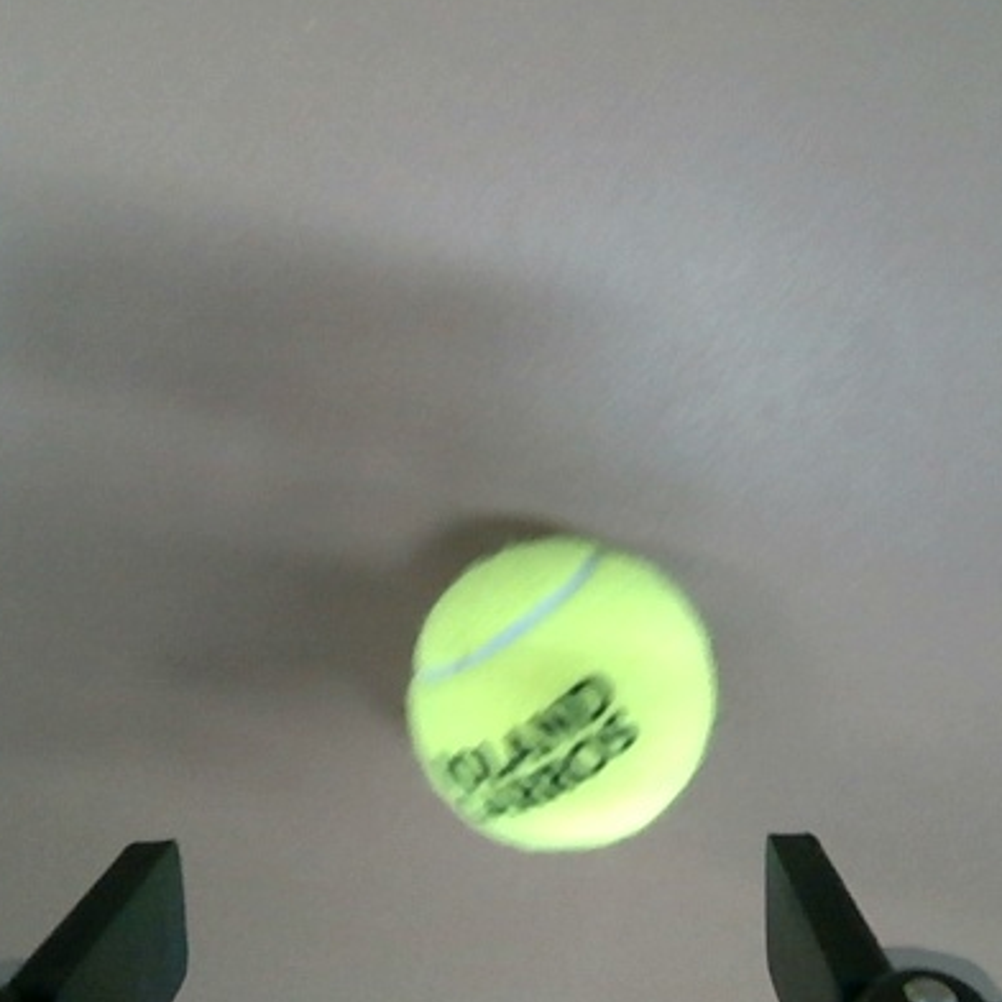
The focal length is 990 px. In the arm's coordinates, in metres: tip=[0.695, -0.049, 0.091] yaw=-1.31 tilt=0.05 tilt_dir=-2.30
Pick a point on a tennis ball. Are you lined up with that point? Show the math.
Tennis ball: at (566, 668)
Where the gripper would land: (480, 766)
Offset right in the picture ≈ 0.017 m
Offset up in the picture ≈ 0.020 m
Picture right, in the arm's axes = (cos(yaw), sin(yaw)) = (cos(-1.31), sin(-1.31)) = (0.258, -0.966)
Picture up, in the arm's axes = (-sin(yaw), cos(yaw)) = (0.966, 0.258)
Move = offset right · picture right + offset up · picture up = 0.017 · (0.258, -0.966) + 0.020 · (0.966, 0.258) = (0.024, -0.011) m
Goal = tip + move = (0.695, -0.049) + (0.024, -0.011) = (0.719, -0.060) m
Length of the move = √(0.024² + (-0.011)²) = 0.026 m
Lined up (within 0.02 m)? 0.026 ≥ 0.02, so no
